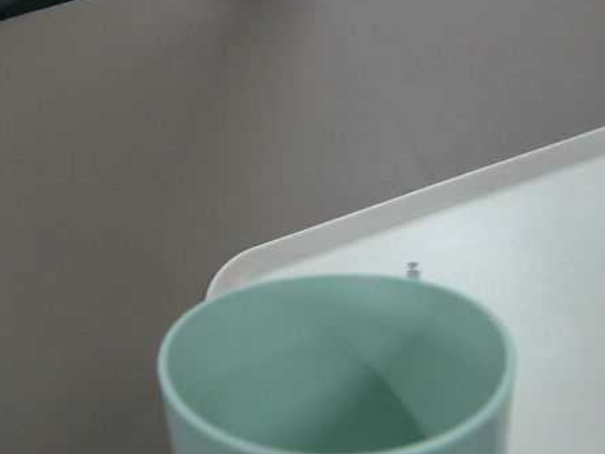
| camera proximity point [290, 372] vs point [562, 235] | point [290, 372] |
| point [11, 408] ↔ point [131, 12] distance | 37 cm |
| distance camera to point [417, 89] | 44 cm |
